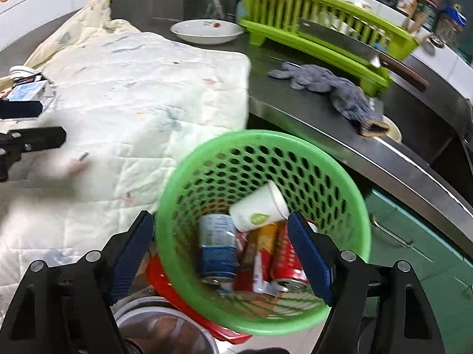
the white-lidded cup at pixel (264, 206) physical width = 5.6 centimetres
longest extent of the white-lidded cup at pixel (264, 206) = 8.9 centimetres
further back: the red can at pixel (288, 275) or the white-lidded cup at pixel (264, 206) = the white-lidded cup
